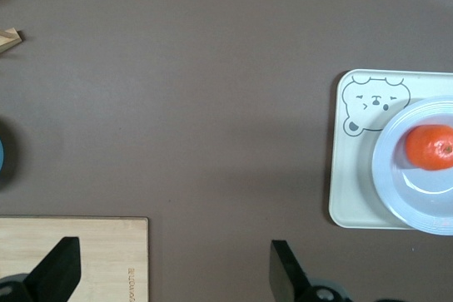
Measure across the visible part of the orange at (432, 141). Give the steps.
Physical size ≈ 7.1 cm
Endpoints: (432, 125), (432, 170)
Size in the image = 170 - 125 = 45 px
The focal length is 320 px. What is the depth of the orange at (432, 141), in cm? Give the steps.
Distance = focal length · physical size / size in the image = 320 · 7.1 / 45 = 50.5 cm
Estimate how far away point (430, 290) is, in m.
0.559
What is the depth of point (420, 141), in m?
0.506
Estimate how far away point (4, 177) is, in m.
0.540
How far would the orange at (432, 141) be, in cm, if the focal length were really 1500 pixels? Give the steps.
Distance = focal length · physical size / size in the image = 1500 · 7.1 / 45 = 236.7 cm
